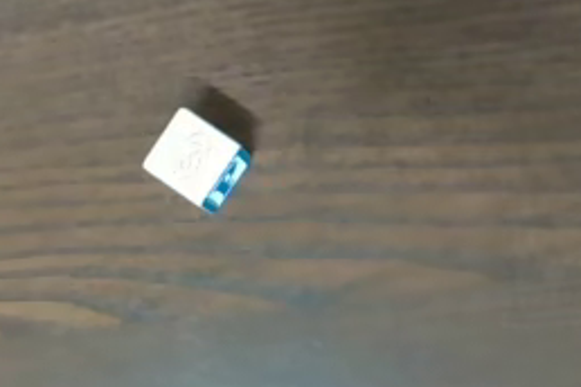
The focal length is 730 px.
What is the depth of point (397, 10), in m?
0.31
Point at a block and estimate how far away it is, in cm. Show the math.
Pixel: (197, 158)
Opposite edges: (177, 192), (218, 130)
Size in pixels = √((218 - 177)² + (192 - 130)²) = 74 px
True size ≈ 3.0 cm
Depth = focal length · true size / size in pixels = 730 · 3.0 / 74 = 29.6 cm
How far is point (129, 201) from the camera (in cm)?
33.5
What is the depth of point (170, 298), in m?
0.33
